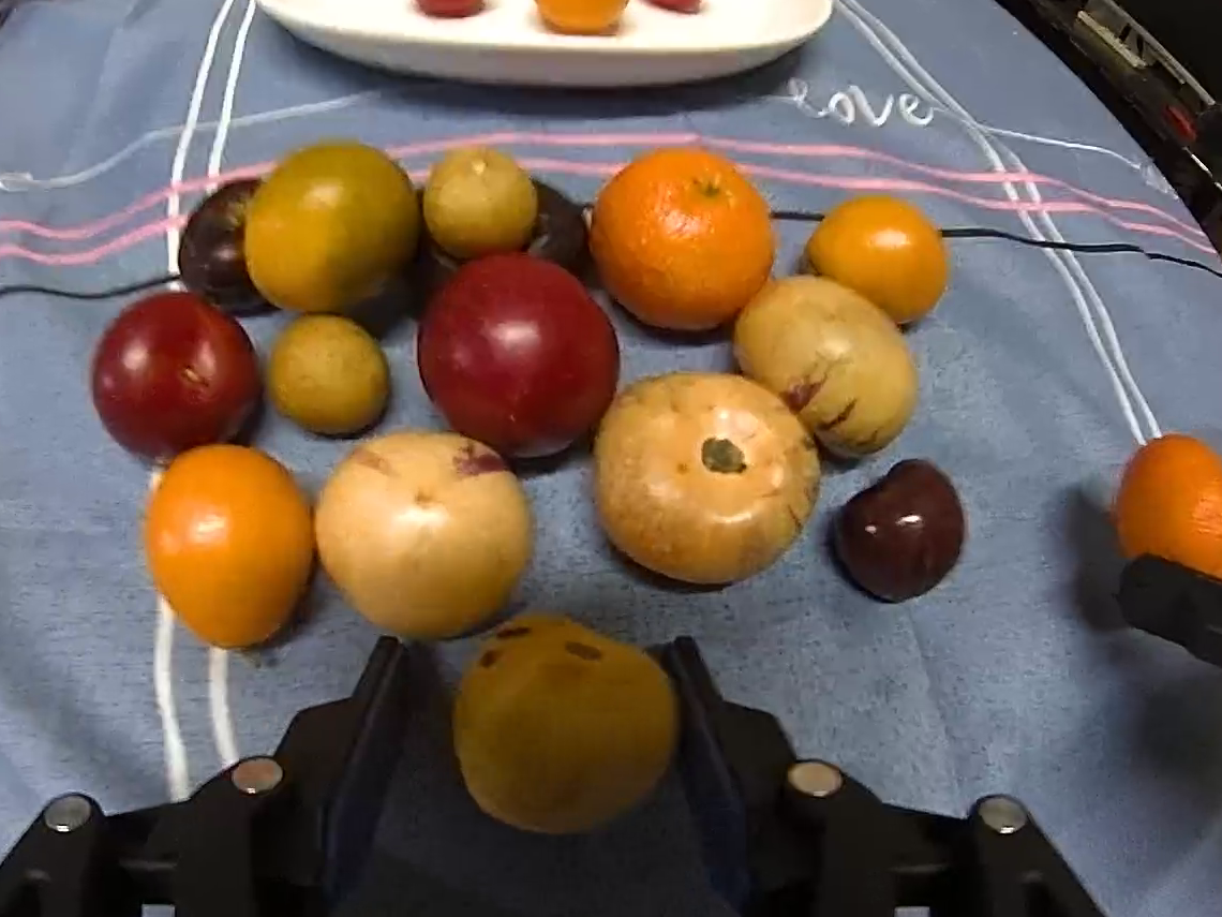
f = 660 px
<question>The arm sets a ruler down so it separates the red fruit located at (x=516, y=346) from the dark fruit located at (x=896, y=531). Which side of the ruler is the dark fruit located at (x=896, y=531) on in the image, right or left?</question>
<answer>right</answer>
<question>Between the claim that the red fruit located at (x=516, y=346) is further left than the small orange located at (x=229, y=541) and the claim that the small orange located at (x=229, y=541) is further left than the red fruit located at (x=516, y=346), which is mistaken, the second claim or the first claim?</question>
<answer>the first claim</answer>
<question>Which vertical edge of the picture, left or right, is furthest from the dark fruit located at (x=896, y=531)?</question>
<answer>left</answer>
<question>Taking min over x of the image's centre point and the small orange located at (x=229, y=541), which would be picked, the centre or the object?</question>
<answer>the object</answer>
